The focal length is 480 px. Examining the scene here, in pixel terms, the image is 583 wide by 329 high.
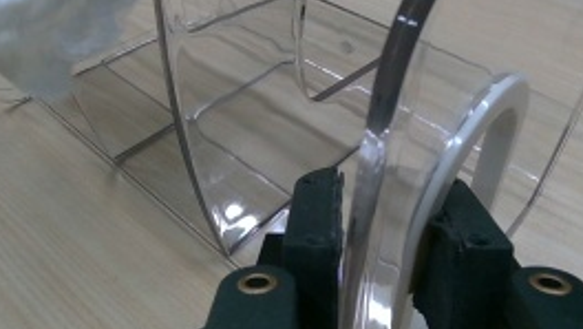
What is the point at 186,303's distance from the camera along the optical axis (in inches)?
7.16

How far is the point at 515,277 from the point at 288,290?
1.33 inches

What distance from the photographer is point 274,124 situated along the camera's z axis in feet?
0.814

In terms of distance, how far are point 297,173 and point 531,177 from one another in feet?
0.354

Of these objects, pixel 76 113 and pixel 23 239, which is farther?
pixel 76 113

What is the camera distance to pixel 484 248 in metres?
0.070

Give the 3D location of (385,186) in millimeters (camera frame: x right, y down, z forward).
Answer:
(14, 3, 72)

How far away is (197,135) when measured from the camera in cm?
24.6

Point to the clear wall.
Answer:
(387, 186)

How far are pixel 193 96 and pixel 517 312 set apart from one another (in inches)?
8.98

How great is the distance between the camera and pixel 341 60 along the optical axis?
0.930 ft

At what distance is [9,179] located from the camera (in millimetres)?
233

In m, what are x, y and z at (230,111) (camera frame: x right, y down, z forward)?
(-0.031, -0.028, 0.257)

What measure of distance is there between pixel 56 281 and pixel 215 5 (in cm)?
21.4

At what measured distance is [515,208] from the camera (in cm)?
20.0

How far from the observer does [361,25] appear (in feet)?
1.015

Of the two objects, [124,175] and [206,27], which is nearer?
[124,175]

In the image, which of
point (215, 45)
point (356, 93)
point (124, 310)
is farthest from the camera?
point (215, 45)
